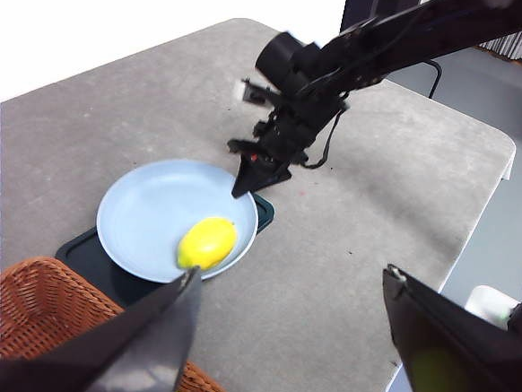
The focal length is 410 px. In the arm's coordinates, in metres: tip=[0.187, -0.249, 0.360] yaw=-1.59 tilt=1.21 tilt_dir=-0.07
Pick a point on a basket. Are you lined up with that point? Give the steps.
Basket: at (48, 304)
Going straight down, the gripper lands: below the image
Offset right in the image ≈ -0.242 m
Offset up in the image ≈ 0.185 m
Image right, in the arm's axes = (cos(yaw), sin(yaw)) = (cos(-1.59), sin(-1.59)) = (-0.019, -1.000)
Image up, in the arm's axes = (-sin(yaw), cos(yaw)) = (1.000, -0.019)
Move = offset right × image right + offset up × image up = -0.242 × (-0.019, -1.000) + 0.185 × (1.000, -0.019) = (0.190, 0.238) m
New position = tip + move = (0.187, -0.249) + (0.190, 0.238) = (0.377, -0.011) m
Distance to move = √(0.190² + 0.238²) = 0.305 m
Lined up (within 0.02 m)? 0.305 ≥ 0.02, so no
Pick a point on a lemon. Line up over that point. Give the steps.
Lemon: at (204, 246)
Going straight down, the gripper lands: below the image
Offset right in the image ≈ -0.079 m
Offset up in the image ≈ 0.256 m
Image right, in the arm's axes = (cos(yaw), sin(yaw)) = (cos(-1.59), sin(-1.59)) = (-0.019, -1.000)
Image up, in the arm's axes = (-sin(yaw), cos(yaw)) = (1.000, -0.019)
Move = offset right × image right + offset up × image up = -0.079 × (-0.019, -1.000) + 0.256 × (1.000, -0.019) = (0.258, 0.074) m
New position = tip + move = (0.187, -0.249) + (0.258, 0.074) = (0.445, -0.175) m
Distance to move = √(0.258² + 0.074²) = 0.268 m
Lined up to begin with (within 0.02 m)? 0.268 ≥ 0.02, so no
